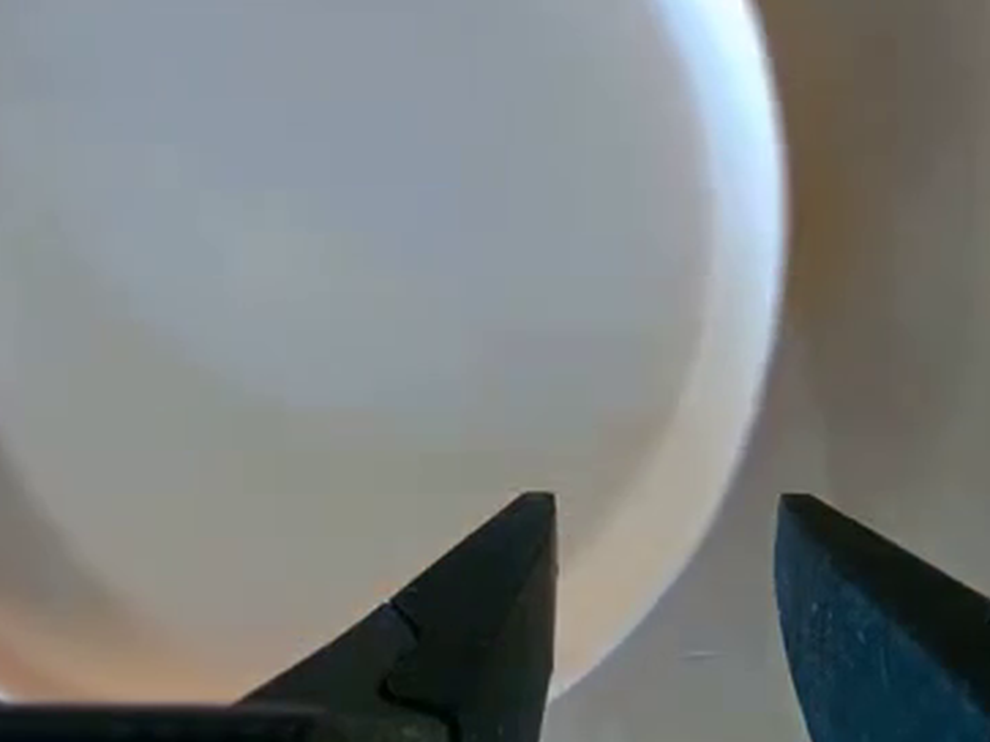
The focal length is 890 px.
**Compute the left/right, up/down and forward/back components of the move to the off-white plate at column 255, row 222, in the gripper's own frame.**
7 cm to the left, then 3 cm up, then 6 cm forward

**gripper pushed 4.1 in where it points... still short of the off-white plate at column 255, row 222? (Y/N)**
N

